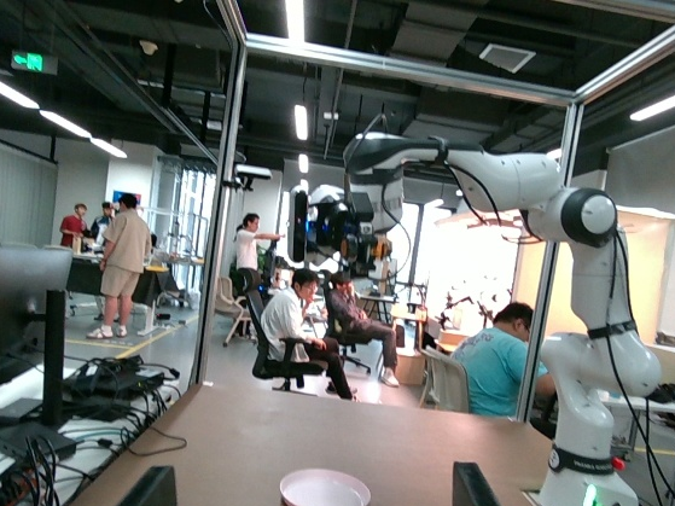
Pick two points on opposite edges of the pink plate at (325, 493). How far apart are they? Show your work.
Physical size ≈ 18.6 cm
Edges: (280, 495), (371, 495)
Size in the image = 371 − 280 = 91 px
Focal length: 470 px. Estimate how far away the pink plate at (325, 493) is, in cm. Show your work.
Distance from the camera = focal length × physical size / size in the image = 470 × 18.6 / 91 = 96.1 cm
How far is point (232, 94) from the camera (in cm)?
143.3
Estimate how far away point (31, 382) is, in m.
1.407
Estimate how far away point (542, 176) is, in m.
0.918
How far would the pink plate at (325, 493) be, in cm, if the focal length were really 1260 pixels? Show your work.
Distance from the camera = focal length × physical size / size in the image = 1260 × 18.6 / 91 = 257.5 cm
